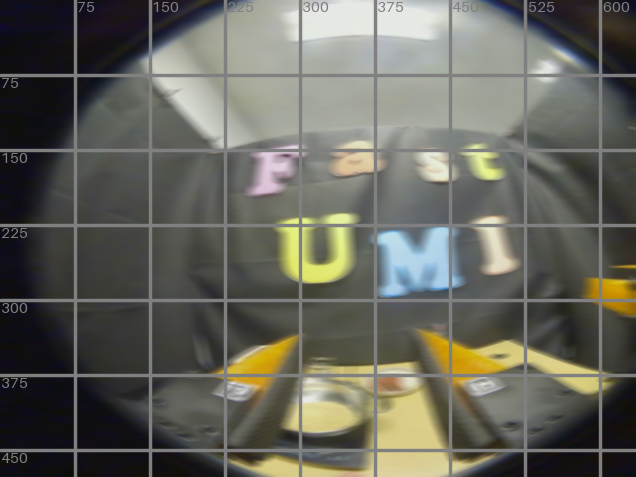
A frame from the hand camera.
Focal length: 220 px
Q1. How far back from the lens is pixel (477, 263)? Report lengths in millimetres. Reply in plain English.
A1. Maybe 768 mm.

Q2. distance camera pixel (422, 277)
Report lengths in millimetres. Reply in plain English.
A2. 820 mm from the camera.

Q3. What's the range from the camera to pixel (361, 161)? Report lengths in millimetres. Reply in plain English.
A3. Looks like 1024 mm.

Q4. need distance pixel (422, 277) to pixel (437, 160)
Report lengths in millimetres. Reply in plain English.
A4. 729 mm

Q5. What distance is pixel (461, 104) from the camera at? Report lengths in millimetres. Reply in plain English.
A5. I'd estimate 1603 mm.

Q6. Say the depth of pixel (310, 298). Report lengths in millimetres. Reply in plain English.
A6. The depth is 878 mm.

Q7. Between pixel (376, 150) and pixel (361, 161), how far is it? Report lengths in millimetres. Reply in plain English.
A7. Approximately 127 mm.

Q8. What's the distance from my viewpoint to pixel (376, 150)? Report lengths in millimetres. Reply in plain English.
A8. The camera is 1031 mm from pixel (376, 150).

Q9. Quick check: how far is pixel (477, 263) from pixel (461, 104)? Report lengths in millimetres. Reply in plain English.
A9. Roughly 2366 mm in a straight line.

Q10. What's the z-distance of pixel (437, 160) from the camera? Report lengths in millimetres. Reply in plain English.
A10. That's 954 mm.

